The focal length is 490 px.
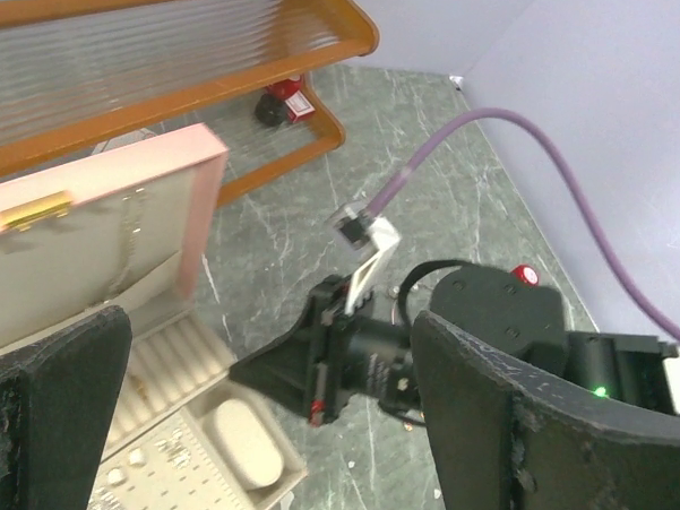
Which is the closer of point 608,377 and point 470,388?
point 470,388

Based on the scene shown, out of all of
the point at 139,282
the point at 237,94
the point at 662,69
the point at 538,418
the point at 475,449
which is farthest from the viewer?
the point at 662,69

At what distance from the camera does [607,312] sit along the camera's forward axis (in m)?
0.862

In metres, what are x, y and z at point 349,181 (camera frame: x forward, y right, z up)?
(0.695, 0.011, 0.104)

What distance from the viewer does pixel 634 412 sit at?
0.255 feet

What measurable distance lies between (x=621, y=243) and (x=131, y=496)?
2.638ft

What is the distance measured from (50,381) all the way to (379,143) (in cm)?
71.7

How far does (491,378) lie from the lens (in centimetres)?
9.4

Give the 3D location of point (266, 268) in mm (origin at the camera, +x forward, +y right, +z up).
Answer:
(559, -86, -16)

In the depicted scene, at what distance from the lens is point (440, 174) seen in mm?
809

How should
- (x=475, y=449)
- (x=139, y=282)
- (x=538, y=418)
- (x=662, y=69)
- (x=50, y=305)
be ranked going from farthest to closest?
(x=662, y=69), (x=139, y=282), (x=50, y=305), (x=475, y=449), (x=538, y=418)

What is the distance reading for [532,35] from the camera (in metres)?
0.903

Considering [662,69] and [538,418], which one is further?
[662,69]

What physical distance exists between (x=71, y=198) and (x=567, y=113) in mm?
854

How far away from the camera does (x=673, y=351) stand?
0.311m

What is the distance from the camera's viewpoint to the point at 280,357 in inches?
14.73

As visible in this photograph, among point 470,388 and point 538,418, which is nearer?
point 538,418

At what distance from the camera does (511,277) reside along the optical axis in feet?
0.907

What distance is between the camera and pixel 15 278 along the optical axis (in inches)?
10.07

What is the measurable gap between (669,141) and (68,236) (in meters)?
0.821

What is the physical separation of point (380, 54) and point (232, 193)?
0.439m

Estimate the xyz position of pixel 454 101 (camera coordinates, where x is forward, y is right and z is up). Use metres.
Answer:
(0.942, 0.211, 0.288)

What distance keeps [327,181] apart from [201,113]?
189 mm
